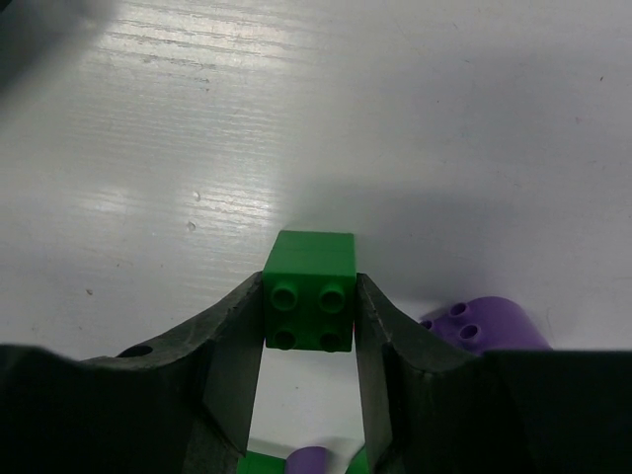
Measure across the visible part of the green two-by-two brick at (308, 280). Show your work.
Real span ≈ 4.6 cm
Edges: (306, 350), (311, 232)
Apparent span = sqrt((311 - 306)^2 + (350 - 232)^2) = 118 px
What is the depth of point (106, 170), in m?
0.16
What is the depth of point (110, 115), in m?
0.15
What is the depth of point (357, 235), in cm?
16.3
